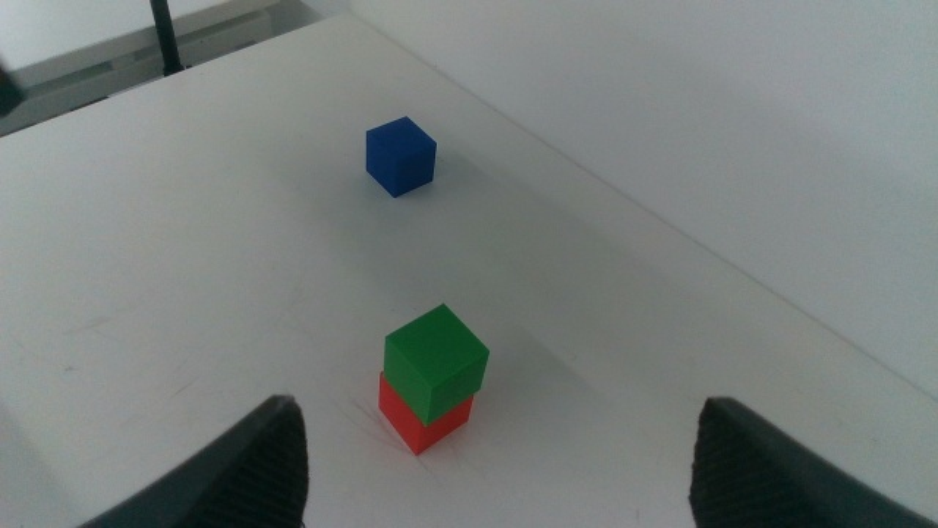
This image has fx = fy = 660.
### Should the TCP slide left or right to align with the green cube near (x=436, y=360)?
left

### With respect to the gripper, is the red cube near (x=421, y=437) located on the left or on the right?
left

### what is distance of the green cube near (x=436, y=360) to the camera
about 42.3 cm

